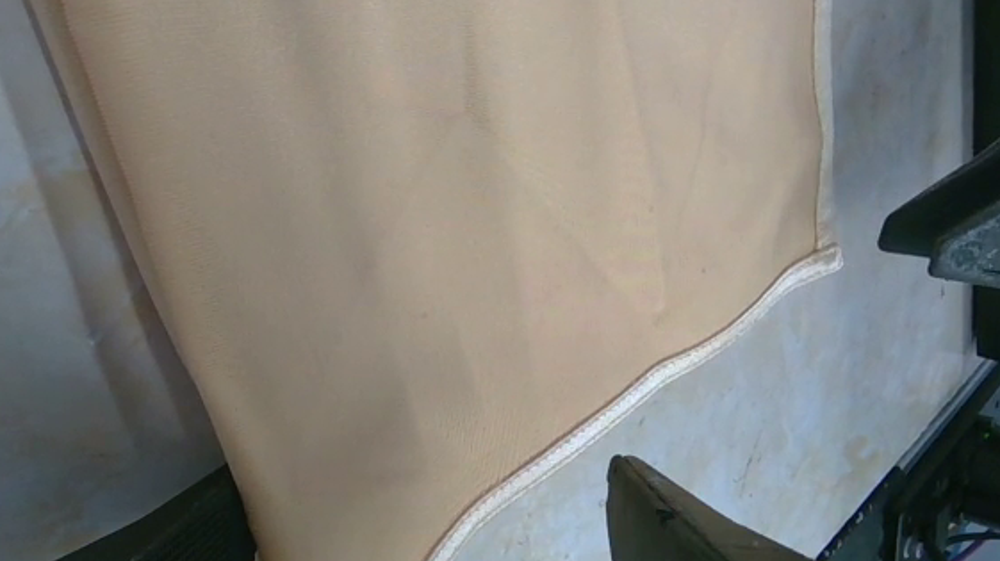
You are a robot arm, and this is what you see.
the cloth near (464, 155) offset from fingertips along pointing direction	6.1 centimeters
